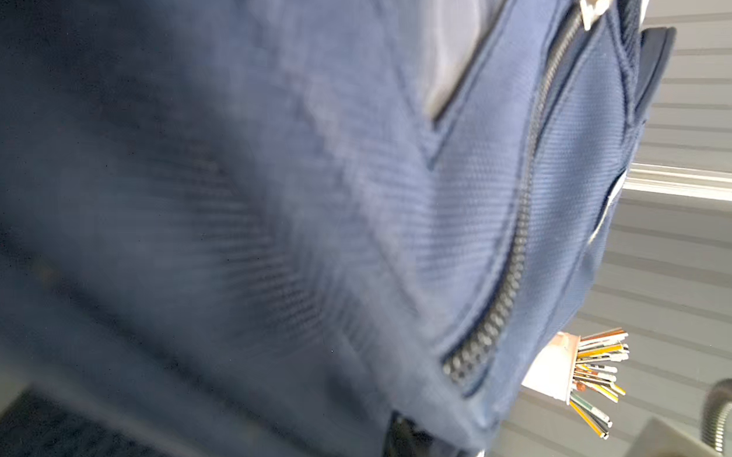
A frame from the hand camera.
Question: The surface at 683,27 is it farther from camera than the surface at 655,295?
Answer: no

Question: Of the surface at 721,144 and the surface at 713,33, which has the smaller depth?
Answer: the surface at 713,33

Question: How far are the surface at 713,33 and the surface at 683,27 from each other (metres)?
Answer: approx. 0.034 m

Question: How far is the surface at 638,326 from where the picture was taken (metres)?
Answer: approx. 0.722 m

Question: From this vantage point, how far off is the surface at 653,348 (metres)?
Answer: approx. 0.703 m

